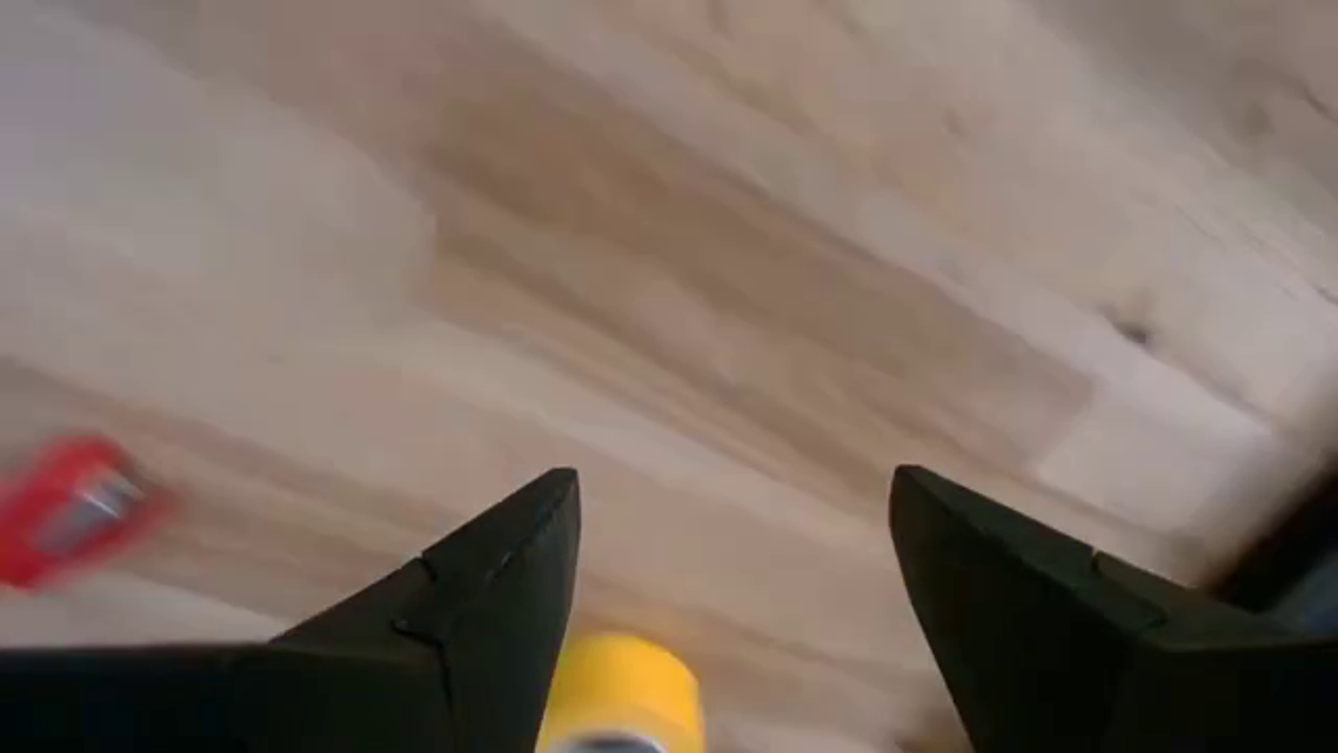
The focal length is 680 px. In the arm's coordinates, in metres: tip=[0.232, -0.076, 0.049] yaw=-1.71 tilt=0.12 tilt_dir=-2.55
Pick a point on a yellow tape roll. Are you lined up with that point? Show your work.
Yellow tape roll: at (624, 703)
Going straight down, the gripper lands at: (704, 339)
Gap right in the image ≈ -0.024 m
Gap up in the image ≈ -0.102 m
Image right, in the arm's axes = (cos(yaw), sin(yaw)) = (cos(-1.71), sin(-1.71)) = (-0.139, -0.990)
Image up, in the arm's axes = (-sin(yaw), cos(yaw)) = (0.990, -0.139)
Move = gap right × image right + gap up × image up = -0.024 × (-0.139, -0.990) + (-0.102) × (0.990, -0.139) = (-0.098, 0.038) m
Goal = tip + move = (0.232, -0.076) + (-0.098, 0.038) = (0.134, -0.038) m
Distance to move = √((-0.098)² + 0.038²) = 0.105 m
Lined up (within 0.02 m)? 0.105 ≥ 0.02, so no
